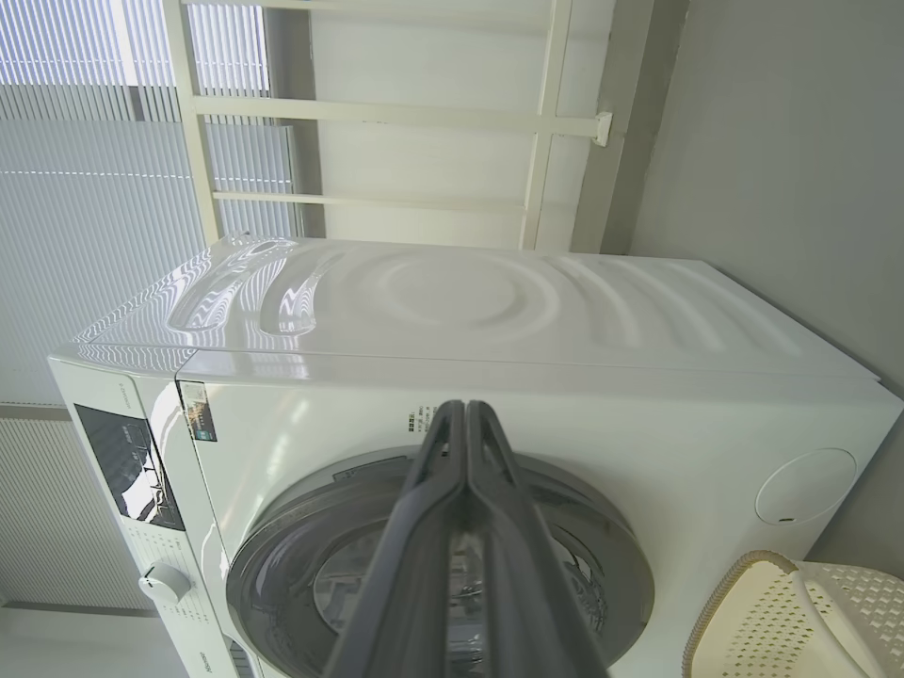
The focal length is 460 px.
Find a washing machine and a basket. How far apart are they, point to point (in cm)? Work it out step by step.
Washing machine: at (257, 384), depth ≈ 37.5 cm
Basket: at (767, 634), depth ≈ 45.5 cm
Offset in the image plane ≈ 54.3 cm
Depth offset = 45.5 − 37.5 = 8.0 cm
Distance = √(offset in the image plane² + depth offset²) = √(54.3² + 8.0²) = 54.9 cm
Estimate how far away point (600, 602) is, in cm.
45.0
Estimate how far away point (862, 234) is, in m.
0.480
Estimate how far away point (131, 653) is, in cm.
178.7
